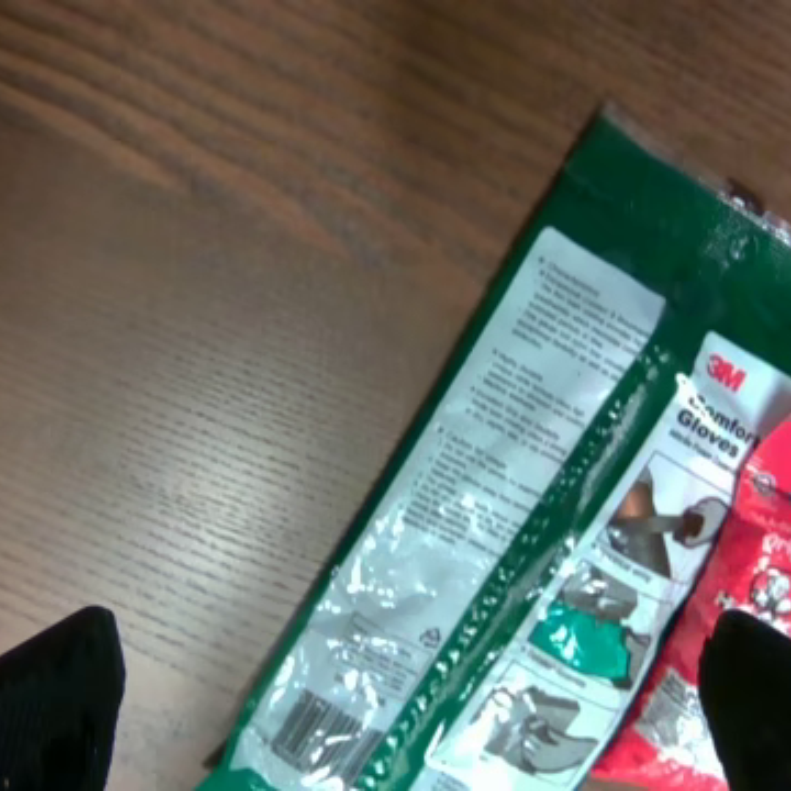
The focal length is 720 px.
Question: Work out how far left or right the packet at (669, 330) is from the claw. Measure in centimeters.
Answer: It comes to 9.2 cm right.

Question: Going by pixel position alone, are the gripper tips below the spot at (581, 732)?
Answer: No.

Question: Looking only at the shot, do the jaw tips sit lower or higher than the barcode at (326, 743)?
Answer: The jaw tips are higher in the shot.

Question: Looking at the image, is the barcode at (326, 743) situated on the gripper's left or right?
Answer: Going by the photo, left.

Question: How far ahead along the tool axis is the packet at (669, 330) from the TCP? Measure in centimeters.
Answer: I'd say 16.5 cm.

